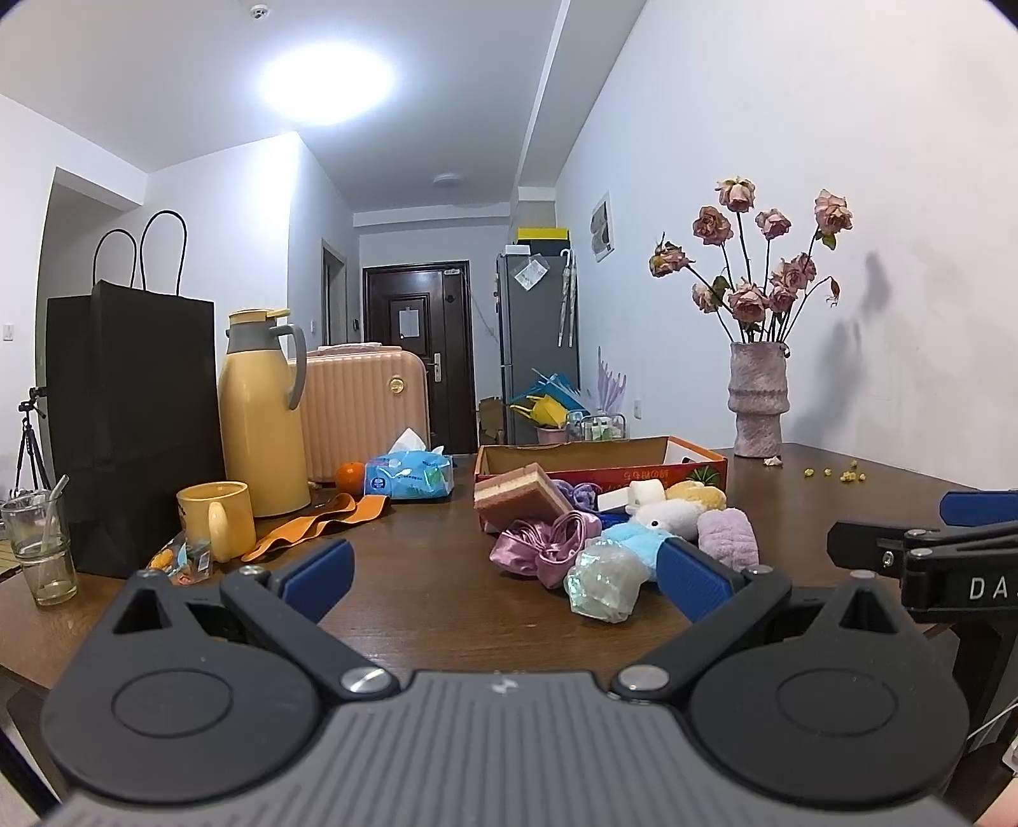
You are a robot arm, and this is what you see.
When the yellow thermos and the black paper bag are compared by camera distance, the farther is the yellow thermos.
The object referred to as the tissue pack is roughly 13.4 centimetres long.
The tissue pack is roughly 8.0 centimetres across.
From the lens, the pink satin scrunchie is about 41.7 centimetres away.
The real-world distance between the yellow thermos located at (261,414) and the orange strap located at (319,525) is approximately 19.1 centimetres.
Relative to the camera, the orange strap sits at a depth of 56.8 centimetres.
As for the yellow mug and the tissue pack, the farther away is the tissue pack.
